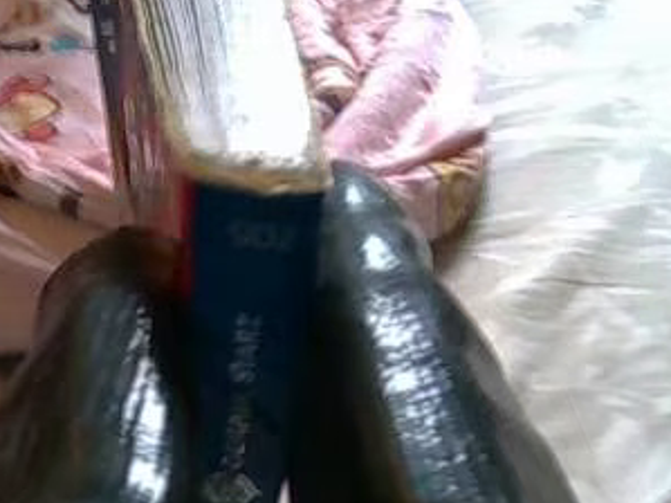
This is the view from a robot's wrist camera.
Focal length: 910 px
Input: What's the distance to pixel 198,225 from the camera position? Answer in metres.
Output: It's roughly 0.065 metres from the lens.
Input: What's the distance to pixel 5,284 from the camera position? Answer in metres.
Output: It's roughly 0.417 metres from the lens.
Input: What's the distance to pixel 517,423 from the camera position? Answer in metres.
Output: It's roughly 0.066 metres from the lens.
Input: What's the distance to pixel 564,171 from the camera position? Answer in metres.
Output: It's roughly 0.569 metres from the lens.
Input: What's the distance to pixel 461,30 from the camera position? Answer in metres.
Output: It's roughly 0.690 metres from the lens.
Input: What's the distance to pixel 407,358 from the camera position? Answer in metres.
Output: It's roughly 0.065 metres from the lens.
